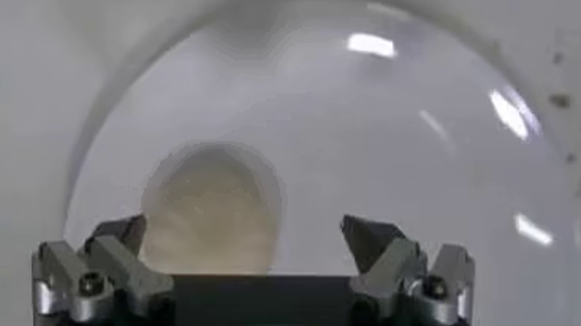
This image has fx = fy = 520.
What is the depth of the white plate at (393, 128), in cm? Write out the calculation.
Actual size ≈ 30.0 cm
Edges: (129, 87), (580, 252)
Size in pixels = √((580 − 129)² + (252 − 87)²) = 480 px
Depth = focal length × actual size / size in pixels = 520 × 30.0 / 480 = 32.5 cm
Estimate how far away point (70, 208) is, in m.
0.32
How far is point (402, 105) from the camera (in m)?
0.34
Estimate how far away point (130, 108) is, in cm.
31.9
